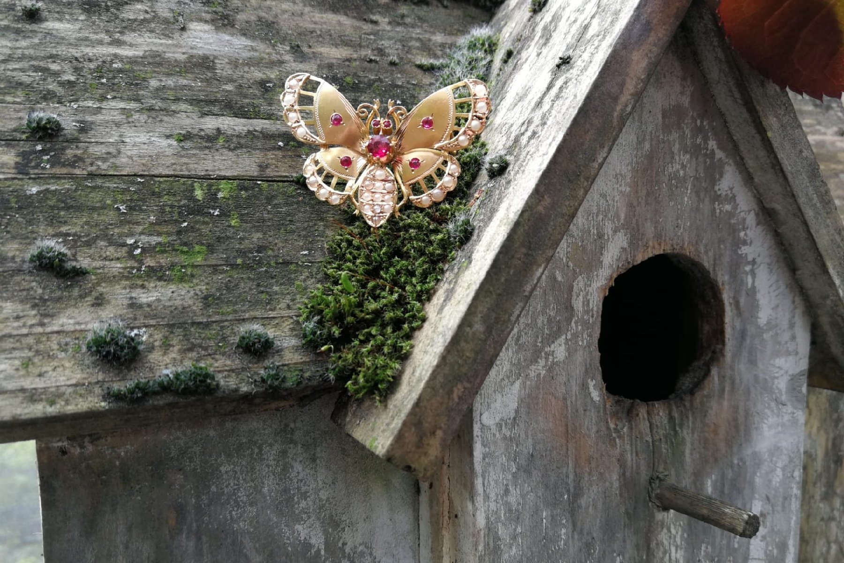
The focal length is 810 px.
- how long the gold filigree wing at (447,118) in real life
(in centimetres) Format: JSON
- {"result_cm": 2.2}
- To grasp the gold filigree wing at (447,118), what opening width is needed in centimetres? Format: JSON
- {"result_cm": 1.3}
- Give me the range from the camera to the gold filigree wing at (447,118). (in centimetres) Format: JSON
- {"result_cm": 17.2}
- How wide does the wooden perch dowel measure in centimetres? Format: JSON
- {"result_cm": 0.6}
